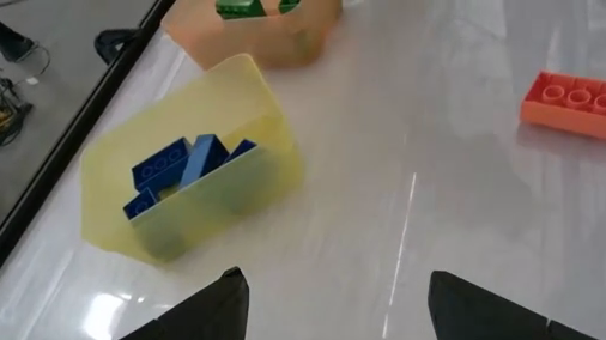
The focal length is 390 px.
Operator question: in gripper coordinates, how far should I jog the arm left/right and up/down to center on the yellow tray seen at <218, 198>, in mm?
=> 80 mm to the left, 34 mm down
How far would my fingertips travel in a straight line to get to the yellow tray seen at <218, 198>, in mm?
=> 218 mm
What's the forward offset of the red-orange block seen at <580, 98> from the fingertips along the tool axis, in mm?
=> 179 mm
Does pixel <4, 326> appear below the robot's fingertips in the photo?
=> yes
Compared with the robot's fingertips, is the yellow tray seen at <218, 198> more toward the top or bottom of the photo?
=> top
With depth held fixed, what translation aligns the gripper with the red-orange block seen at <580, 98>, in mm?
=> 177 mm to the right, 43 mm up
